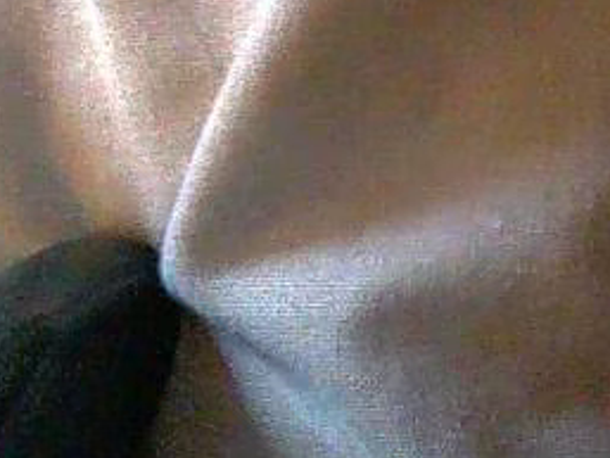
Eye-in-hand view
Going straight from the surface at <58, 399> to the surface at <55, 376> covers 0.2 centimetres.
The range from the camera to the surface at <39, 376> is 7.4 centimetres.
Measured from the camera, the surface at <55, 376> is 7.5 centimetres away.
The distance from the camera to the surface at <58, 399> is 7.6 centimetres.
The distance between the lens and the surface at <354, 164> is 7.8 centimetres.
Measured from the camera, the surface at <520, 297> is 7.7 centimetres away.
The distance between the camera and the surface at <43, 181> comes out to 9.5 centimetres.
Between the surface at <354, 164> and the surface at <520, 297>, the distance is 1.7 centimetres.
